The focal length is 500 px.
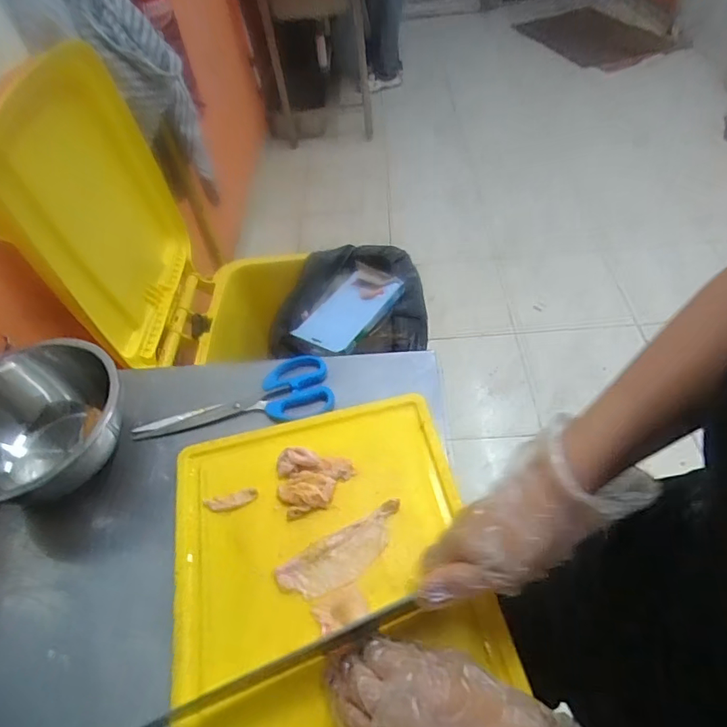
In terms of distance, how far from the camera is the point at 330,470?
44.5cm

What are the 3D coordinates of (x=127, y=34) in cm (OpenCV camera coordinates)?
(-40.2, -56.0, 84.4)

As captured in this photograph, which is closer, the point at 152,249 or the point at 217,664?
the point at 217,664

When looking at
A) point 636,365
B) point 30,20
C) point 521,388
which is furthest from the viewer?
point 521,388

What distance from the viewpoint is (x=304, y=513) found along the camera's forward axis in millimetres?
426

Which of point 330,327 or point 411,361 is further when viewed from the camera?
point 330,327

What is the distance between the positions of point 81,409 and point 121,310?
13.24 inches

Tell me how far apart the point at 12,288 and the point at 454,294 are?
1511 mm

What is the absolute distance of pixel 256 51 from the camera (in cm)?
209.8

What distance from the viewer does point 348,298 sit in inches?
37.25

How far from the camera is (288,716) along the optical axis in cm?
33.9

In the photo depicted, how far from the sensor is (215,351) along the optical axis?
3.175 ft

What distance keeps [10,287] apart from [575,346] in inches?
55.88

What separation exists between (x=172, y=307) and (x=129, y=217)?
0.178 m

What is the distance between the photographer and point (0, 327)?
62.7 centimetres

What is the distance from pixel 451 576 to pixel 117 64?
3.235 ft

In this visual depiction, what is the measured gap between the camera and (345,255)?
3.332 feet

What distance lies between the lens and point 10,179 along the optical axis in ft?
1.989

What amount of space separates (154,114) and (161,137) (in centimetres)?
5.4

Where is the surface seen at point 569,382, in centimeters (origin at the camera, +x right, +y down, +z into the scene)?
(60.4, 5.5, 145.4)

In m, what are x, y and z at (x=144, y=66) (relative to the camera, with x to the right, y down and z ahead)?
(-0.394, -0.533, 0.891)

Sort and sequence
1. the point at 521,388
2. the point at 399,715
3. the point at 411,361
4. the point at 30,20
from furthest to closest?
1. the point at 521,388
2. the point at 30,20
3. the point at 411,361
4. the point at 399,715

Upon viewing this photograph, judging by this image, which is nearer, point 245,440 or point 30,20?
point 245,440
